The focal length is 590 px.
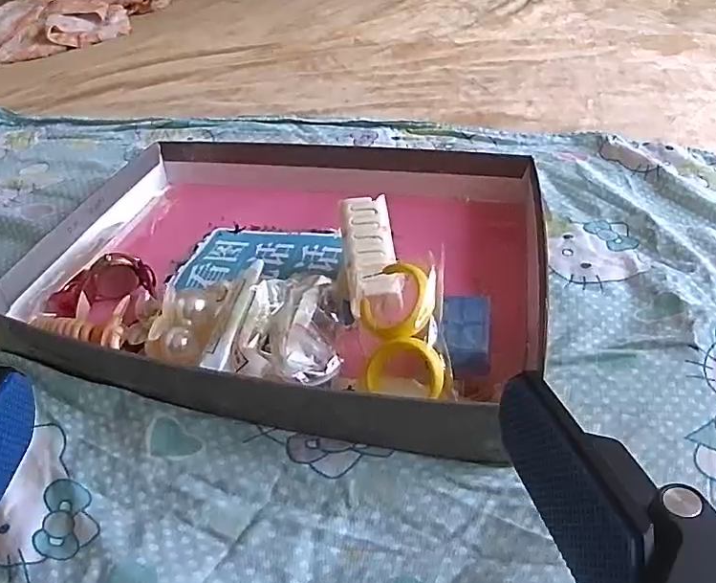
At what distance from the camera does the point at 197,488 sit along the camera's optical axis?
0.250m

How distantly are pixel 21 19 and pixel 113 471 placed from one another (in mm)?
1142

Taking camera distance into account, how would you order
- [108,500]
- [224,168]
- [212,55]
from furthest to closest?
1. [212,55]
2. [224,168]
3. [108,500]

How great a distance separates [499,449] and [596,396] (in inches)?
2.49

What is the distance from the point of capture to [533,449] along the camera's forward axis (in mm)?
105

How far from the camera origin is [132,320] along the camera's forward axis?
296 mm

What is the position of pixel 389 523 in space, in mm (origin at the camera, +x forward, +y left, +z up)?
(238, -16, -99)

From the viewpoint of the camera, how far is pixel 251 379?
0.249m

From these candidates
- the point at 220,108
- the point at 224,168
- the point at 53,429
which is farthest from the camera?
the point at 220,108

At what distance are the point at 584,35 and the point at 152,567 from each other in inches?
32.08

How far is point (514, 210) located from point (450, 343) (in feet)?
0.554

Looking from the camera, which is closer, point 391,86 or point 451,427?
point 451,427

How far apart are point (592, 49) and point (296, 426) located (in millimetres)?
674

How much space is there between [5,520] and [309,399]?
159 millimetres

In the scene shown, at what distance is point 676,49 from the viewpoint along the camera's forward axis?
69.7 centimetres

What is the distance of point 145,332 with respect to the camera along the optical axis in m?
0.293

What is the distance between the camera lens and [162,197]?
0.450 metres

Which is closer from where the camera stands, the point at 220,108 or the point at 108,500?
the point at 108,500

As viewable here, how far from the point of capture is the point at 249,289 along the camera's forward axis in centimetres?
28.6

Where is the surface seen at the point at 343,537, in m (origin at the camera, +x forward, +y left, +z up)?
(0.235, 0.003, -0.105)

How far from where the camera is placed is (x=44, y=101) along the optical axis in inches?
26.94

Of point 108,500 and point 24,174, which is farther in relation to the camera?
point 24,174

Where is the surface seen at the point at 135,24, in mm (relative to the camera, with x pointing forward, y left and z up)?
(1024, 437, 530)
